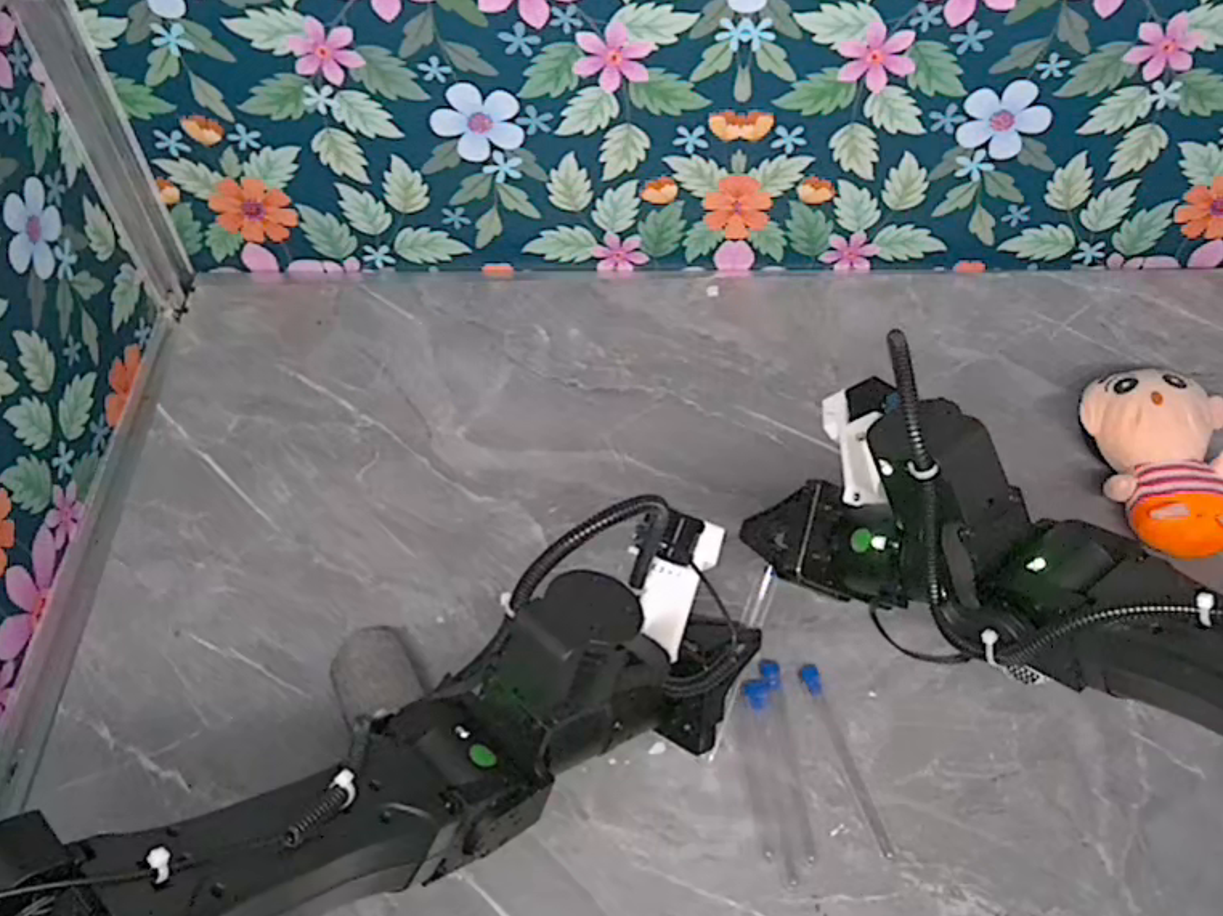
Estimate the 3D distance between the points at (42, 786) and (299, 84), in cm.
62.8
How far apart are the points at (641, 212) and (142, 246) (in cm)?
51.0
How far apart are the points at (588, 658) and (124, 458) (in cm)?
71.4
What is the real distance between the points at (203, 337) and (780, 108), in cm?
61.8
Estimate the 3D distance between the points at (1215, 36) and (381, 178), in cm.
79.4
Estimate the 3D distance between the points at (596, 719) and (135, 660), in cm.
48.7
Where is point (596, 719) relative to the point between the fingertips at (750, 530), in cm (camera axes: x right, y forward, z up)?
-10.0, -16.0, -9.1
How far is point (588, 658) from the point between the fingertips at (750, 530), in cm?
24.2
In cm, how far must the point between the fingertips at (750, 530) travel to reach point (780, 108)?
45.3
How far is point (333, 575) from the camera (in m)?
1.015
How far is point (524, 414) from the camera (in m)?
1.125
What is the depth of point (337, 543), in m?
1.034
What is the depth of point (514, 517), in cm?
105.0
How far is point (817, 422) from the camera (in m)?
1.111
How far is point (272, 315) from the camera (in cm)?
120.3
